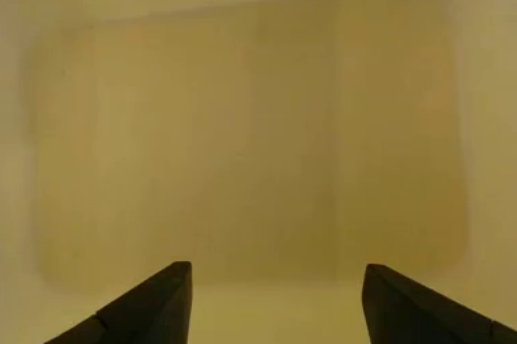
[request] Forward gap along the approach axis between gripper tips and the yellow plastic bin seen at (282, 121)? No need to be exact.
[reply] roughly 72 mm
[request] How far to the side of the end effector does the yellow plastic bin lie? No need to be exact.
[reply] right: 6 mm
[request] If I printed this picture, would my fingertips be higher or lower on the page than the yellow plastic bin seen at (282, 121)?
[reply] lower
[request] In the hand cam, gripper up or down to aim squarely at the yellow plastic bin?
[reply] up
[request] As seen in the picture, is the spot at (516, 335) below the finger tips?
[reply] yes
